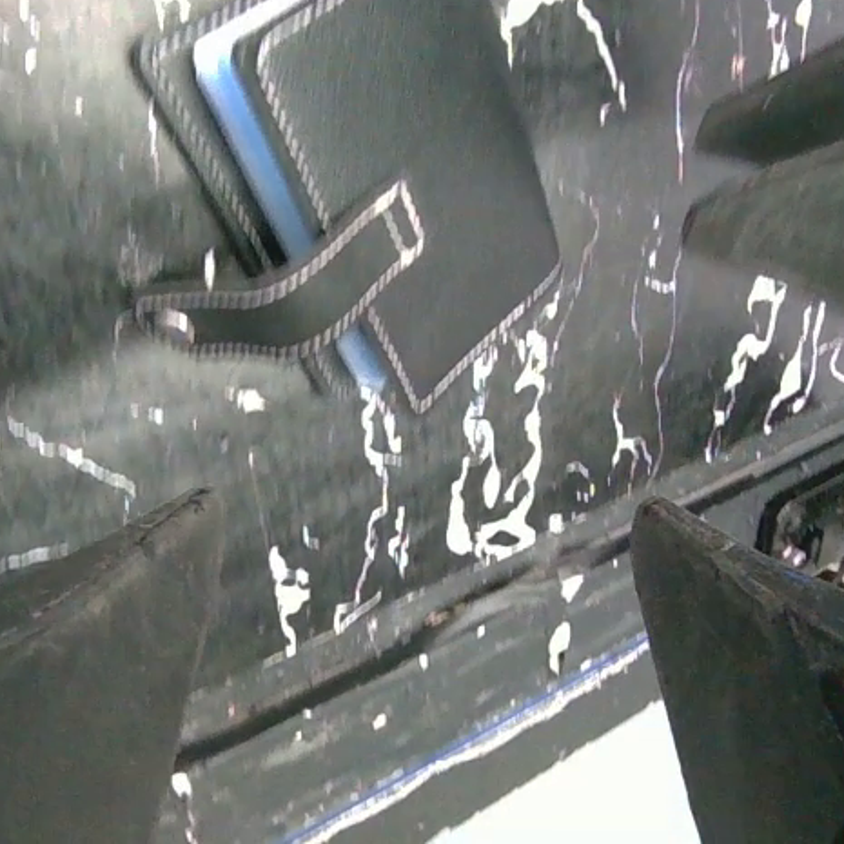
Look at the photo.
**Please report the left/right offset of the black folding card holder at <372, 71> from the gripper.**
Left 1.2cm

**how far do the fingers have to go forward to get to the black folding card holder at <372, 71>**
Around 8.7cm

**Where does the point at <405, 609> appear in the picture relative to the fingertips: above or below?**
Below

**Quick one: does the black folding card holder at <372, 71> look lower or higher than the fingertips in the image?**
Higher

